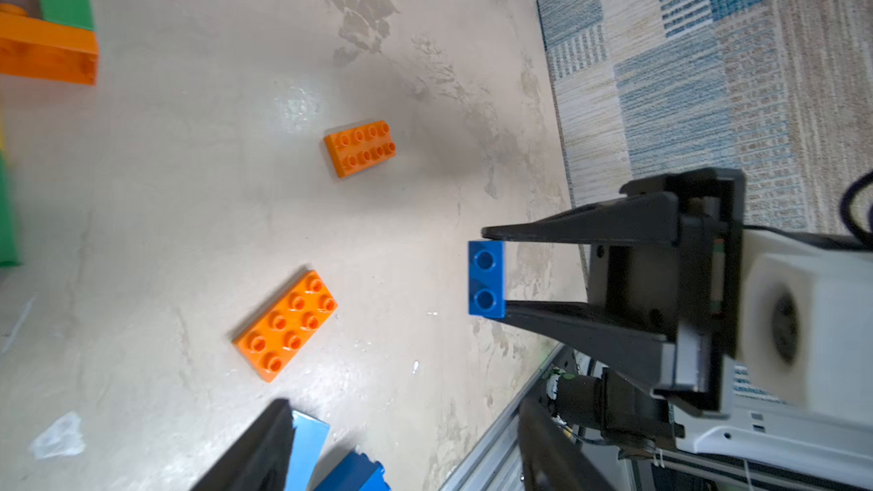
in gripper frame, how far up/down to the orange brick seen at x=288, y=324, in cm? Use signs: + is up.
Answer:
-5.3
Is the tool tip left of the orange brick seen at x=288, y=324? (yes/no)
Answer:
no
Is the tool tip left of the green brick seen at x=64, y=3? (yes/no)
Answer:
no
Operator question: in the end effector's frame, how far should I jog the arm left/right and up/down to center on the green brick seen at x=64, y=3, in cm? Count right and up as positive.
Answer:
-14.3, 10.6
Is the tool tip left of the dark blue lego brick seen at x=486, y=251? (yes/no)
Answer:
yes
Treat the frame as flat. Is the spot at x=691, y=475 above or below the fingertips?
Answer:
below
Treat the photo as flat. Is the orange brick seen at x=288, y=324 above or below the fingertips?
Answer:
above
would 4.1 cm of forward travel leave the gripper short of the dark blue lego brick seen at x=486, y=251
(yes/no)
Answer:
yes
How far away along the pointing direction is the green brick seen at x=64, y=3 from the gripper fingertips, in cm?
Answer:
9.9
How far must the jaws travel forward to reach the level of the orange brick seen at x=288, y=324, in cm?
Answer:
9.7
